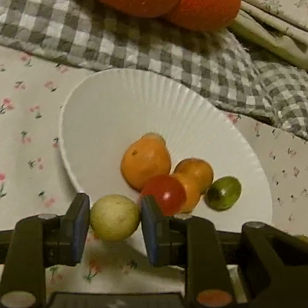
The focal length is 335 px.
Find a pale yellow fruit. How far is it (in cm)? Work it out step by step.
Location: (113, 216)
Edge pixels: (115, 194), (115, 241)
Size in pixels = 241 - 194 = 47 px
Real size ~ 2.2 cm
Depth = focal length * real size / size in pixels = 335 * 2.2 / 47 = 15.7 cm
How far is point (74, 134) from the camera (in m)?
0.25
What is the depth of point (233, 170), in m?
0.32
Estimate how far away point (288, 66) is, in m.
0.58
